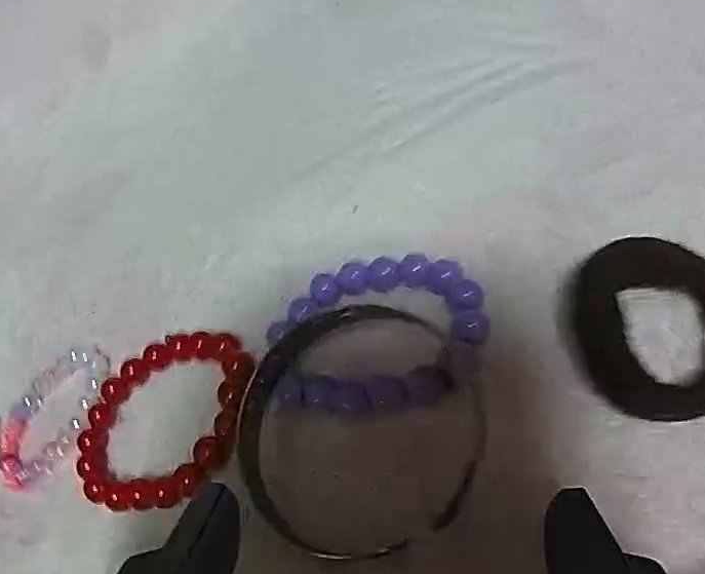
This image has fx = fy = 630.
i need the depth for point (465, 190)
No need to be exact. Reply in plain English.
Answer:
19 centimeters, roughly.
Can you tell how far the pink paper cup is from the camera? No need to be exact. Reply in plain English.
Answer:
This photo doesn't show any pink paper cup.
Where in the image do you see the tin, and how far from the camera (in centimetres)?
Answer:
I can't find the tin in this picture.
